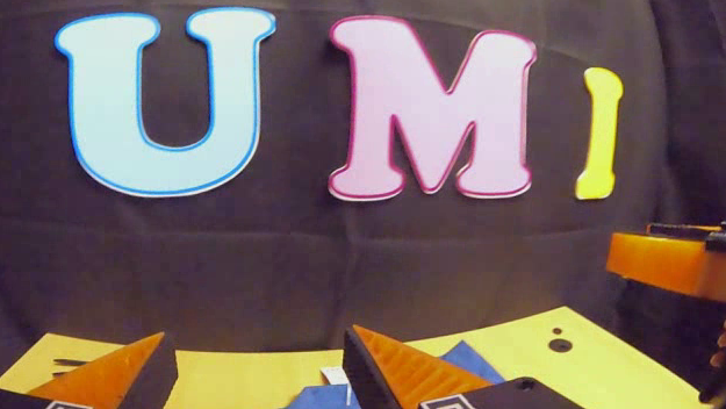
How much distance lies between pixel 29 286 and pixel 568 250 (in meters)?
1.075

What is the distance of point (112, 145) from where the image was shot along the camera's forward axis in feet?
1.403

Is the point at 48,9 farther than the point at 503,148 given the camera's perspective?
No

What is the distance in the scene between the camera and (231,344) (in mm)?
580

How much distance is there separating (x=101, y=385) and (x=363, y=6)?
577 mm

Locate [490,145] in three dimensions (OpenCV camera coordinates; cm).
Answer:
(22.4, -10.6, 60.4)

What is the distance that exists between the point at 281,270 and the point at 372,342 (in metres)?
0.458

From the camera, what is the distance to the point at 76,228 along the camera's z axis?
44.2cm

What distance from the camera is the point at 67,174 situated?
1.366 ft

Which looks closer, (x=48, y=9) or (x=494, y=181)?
(x=48, y=9)

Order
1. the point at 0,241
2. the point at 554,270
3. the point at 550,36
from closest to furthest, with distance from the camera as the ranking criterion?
1. the point at 0,241
2. the point at 550,36
3. the point at 554,270

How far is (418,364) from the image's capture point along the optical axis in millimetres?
108

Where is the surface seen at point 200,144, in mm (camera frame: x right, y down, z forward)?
(-221, -94, 468)

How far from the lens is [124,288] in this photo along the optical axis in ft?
1.622

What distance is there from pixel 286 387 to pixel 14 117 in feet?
2.125

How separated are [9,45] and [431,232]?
78.0cm

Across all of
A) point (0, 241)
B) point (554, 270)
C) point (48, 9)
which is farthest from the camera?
point (554, 270)

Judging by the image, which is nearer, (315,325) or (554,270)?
(315,325)

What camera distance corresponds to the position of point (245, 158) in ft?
1.624

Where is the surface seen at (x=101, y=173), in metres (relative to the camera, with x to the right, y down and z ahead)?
(-0.369, -0.046, 0.432)

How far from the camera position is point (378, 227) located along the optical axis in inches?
23.12

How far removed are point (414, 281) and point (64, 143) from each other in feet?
2.049

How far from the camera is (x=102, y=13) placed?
367mm
